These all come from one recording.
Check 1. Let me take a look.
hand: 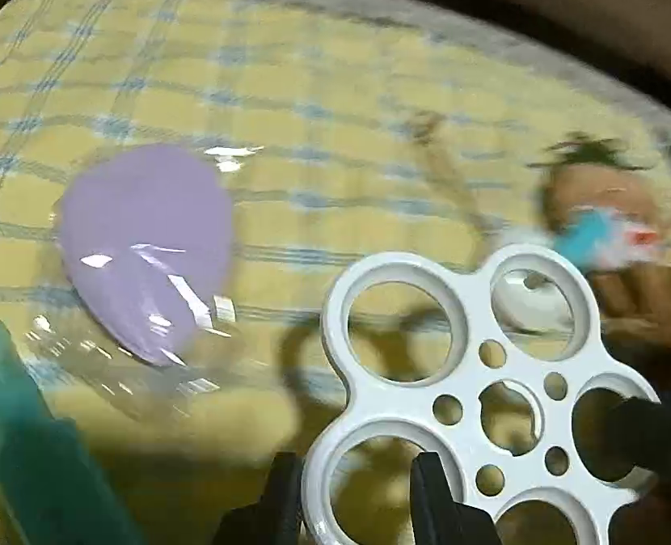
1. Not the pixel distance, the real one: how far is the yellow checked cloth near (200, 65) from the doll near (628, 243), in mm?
241mm
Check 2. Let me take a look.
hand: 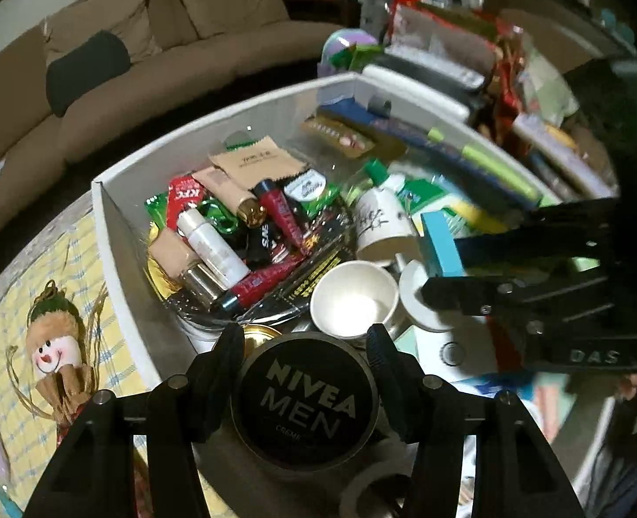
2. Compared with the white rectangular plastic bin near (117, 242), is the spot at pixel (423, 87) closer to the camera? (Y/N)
N
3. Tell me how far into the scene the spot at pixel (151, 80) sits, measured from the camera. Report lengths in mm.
595mm
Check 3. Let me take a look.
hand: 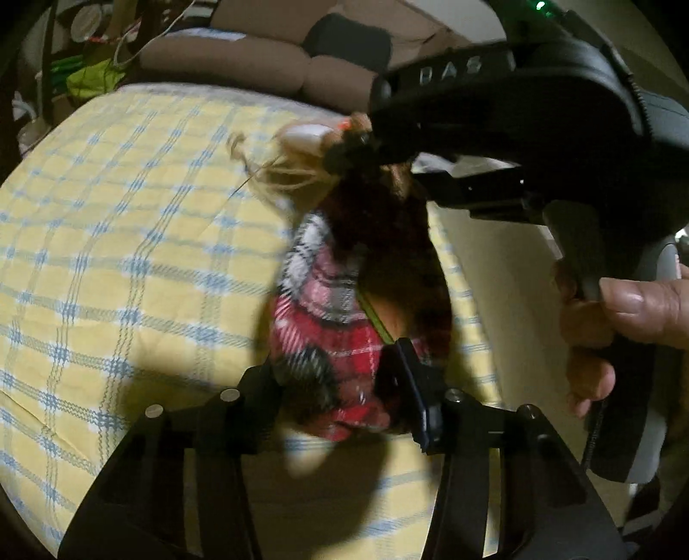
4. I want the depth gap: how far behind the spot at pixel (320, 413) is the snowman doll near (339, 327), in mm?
26mm
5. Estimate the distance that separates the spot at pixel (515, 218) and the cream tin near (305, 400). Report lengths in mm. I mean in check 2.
203mm
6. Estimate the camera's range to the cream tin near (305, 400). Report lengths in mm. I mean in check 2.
88mm
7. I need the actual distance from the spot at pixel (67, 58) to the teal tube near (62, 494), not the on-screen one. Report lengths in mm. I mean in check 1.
225mm
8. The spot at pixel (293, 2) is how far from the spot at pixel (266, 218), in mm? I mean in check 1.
203mm
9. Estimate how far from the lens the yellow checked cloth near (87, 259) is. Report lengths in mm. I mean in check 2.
233mm
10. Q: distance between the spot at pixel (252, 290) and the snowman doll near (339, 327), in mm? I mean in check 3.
59mm
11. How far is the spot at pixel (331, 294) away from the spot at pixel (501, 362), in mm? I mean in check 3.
167mm
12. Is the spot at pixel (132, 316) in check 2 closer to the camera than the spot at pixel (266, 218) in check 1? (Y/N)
Y
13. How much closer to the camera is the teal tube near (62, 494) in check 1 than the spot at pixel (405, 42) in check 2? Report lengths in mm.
224mm
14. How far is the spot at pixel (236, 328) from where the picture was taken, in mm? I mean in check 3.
135mm
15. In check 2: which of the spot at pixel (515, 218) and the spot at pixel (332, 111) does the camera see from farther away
the spot at pixel (332, 111)
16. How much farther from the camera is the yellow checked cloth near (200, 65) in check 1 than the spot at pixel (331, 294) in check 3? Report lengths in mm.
118mm
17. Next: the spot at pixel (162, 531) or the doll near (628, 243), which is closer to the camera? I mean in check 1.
the spot at pixel (162, 531)
